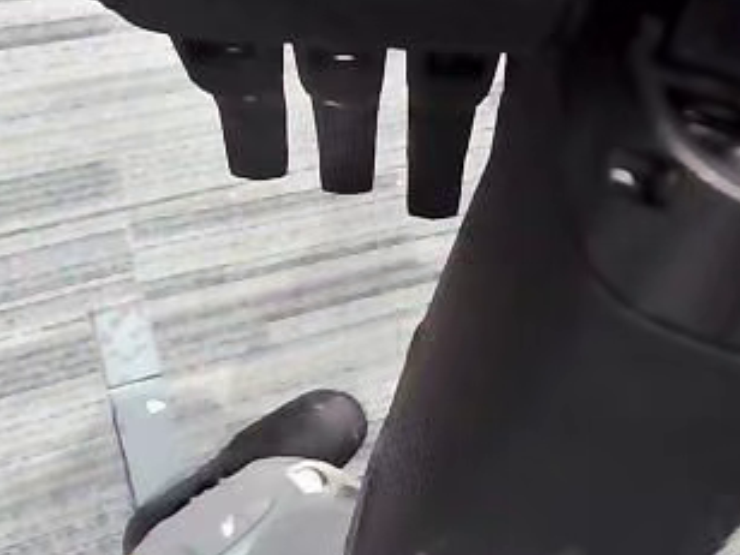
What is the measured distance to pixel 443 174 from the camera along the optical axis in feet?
0.468

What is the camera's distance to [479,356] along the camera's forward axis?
7.9 cm

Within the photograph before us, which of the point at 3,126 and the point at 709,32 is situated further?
the point at 3,126

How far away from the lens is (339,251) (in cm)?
65.4

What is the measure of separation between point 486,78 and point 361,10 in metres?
0.047

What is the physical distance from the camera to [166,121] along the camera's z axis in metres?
0.638

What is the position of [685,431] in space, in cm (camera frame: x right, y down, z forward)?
(3.1, 1.5, 6.9)

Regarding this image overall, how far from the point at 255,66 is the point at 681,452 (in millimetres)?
81

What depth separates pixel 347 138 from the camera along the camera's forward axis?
15.0 cm

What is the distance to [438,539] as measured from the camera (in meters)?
0.094

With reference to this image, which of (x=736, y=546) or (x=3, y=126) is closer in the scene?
(x=3, y=126)

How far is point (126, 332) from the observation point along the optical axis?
60.5 centimetres

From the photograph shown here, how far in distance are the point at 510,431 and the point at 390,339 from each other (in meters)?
0.575

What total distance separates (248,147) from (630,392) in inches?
3.83

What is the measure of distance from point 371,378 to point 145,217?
0.771ft

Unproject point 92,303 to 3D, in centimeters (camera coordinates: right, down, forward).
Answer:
(-21.9, 2.0, 60.3)

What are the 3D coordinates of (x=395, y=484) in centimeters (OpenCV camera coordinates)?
(0.4, 2.9, 10.1)

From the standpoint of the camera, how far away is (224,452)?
0.598 m

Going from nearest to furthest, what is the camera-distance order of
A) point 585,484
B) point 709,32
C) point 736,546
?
point 709,32
point 585,484
point 736,546

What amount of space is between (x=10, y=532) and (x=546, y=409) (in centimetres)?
59.1

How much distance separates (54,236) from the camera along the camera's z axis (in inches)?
23.80

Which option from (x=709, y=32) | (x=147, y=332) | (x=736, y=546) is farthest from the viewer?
(x=736, y=546)
